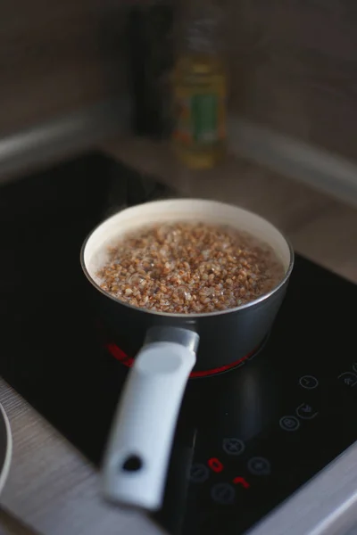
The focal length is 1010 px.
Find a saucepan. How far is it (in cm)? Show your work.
Location: (172, 346)
Endpoints: (127, 504), (212, 201)
Apparent size = sqrt((212 - 127)**2 + (504 - 201)**2) = 315 px
Real size ~ 23.3 cm
Distance = focal length * real size / apparent size = 1010 * 23.3 / 315 = 74.7 cm
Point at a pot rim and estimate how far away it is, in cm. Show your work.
Location: (192, 315)
Endpoints: (88, 279), (288, 277)
Apparent size = sqrt((288 - 88)**2 + (279 - 277)**2) = 200 px
Real size ~ 14.9 cm
Distance = focal length * real size / apparent size = 1010 * 14.9 / 200 = 75.2 cm
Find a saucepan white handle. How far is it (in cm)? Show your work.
Location: (149, 418)
Endpoints: (126, 504), (172, 327)
Apparent size = sqrt((172 - 126)**2 + (504 - 327)**2) = 183 px
Real size ~ 12.2 cm
Distance = focal length * real size / apparent size = 1010 * 12.2 / 183 = 67.3 cm
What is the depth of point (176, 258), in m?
0.89
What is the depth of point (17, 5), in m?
1.11
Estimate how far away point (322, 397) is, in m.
0.82
